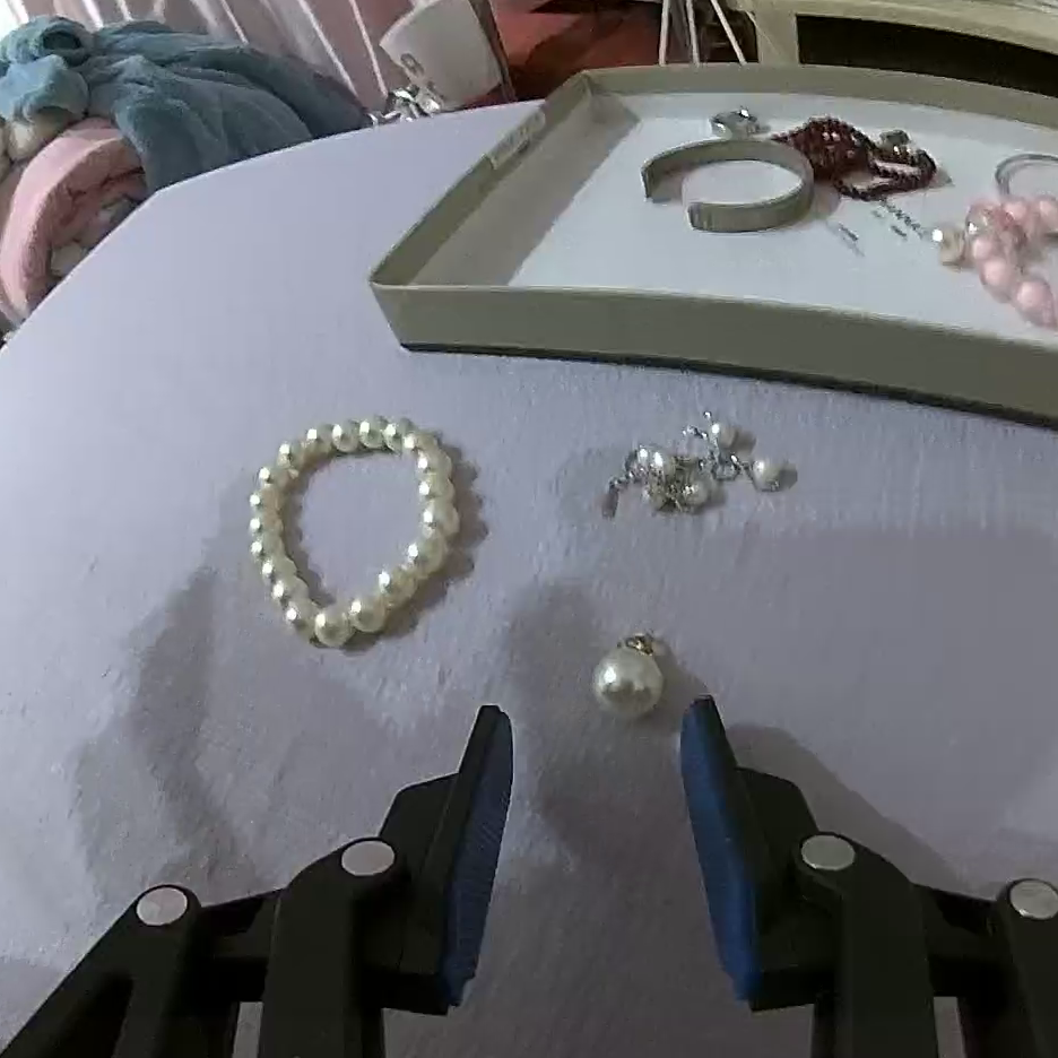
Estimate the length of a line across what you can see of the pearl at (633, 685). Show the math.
Actual span ≈ 1.3 cm
Edges: (597, 667), (659, 698)
Span in the image = √((659 − 597)² + (698 − 667)²) = 69 px
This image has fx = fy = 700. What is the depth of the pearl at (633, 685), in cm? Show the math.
Depth = focal length × actual span ÷ span in the image = 700 × 1.3 ÷ 69 = 13.2 cm
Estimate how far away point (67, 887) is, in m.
0.133
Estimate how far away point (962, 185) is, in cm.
21.8
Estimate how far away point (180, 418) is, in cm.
23.5
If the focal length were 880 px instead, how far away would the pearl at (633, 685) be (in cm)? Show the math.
Depth = focal length × actual span ÷ span in the image = 880 × 1.3 ÷ 69 = 16.6 cm
